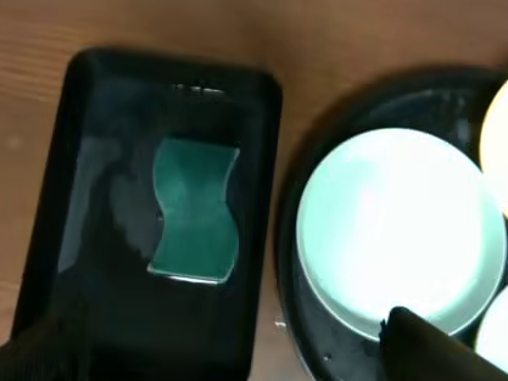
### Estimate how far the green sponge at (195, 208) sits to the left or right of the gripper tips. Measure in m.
left by 0.04 m

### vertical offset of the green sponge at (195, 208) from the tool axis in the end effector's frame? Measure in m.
down by 0.09 m

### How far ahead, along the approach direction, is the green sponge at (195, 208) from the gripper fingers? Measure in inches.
9 in

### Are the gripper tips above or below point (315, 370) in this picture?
above

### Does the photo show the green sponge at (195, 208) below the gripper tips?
no

